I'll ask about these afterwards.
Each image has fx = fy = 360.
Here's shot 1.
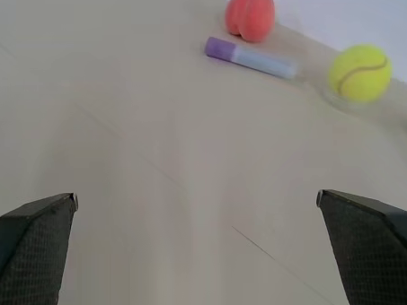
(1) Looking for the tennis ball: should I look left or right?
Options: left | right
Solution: right
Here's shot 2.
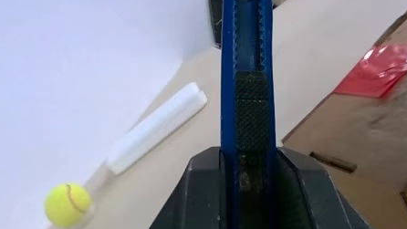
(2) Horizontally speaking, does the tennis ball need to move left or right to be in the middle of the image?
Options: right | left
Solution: right
